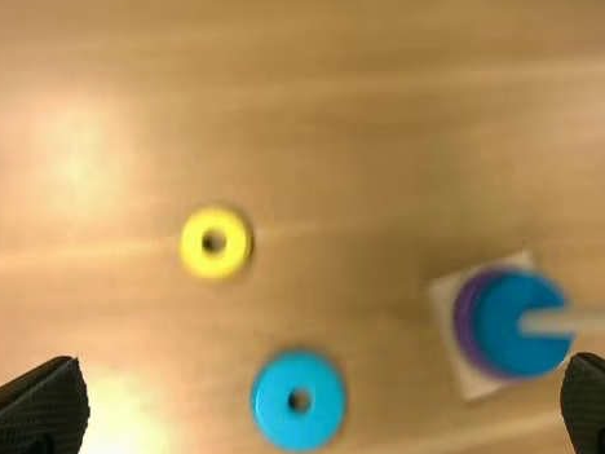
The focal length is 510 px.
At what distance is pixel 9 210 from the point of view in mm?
346

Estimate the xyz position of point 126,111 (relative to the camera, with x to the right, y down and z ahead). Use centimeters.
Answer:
(-12.8, -8.3, 36.7)

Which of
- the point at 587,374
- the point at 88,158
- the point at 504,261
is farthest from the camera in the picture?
the point at 504,261

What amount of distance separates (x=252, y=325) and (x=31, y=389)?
0.283 m

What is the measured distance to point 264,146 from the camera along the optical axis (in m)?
0.376

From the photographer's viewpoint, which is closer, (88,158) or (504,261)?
(88,158)

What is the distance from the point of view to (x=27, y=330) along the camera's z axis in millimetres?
334

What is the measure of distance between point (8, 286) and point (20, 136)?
0.341ft

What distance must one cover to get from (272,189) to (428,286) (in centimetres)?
13.5

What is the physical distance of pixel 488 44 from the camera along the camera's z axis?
41.6 centimetres

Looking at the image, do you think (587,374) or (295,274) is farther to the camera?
(295,274)

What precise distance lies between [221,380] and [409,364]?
5.16 inches

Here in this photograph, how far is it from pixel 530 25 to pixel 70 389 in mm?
464

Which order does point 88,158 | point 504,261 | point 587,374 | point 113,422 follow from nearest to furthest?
1. point 587,374
2. point 113,422
3. point 88,158
4. point 504,261

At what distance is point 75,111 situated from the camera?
363mm

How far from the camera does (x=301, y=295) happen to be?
0.360m

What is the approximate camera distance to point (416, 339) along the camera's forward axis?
0.364 metres

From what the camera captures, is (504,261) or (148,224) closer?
(148,224)

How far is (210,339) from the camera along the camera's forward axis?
1.138 feet

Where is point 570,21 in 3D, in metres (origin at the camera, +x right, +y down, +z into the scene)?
(0.238, -0.182, 0.432)

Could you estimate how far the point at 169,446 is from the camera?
13.06 inches

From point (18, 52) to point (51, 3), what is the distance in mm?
45

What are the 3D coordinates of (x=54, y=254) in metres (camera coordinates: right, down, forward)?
(-0.166, 0.018, 0.344)
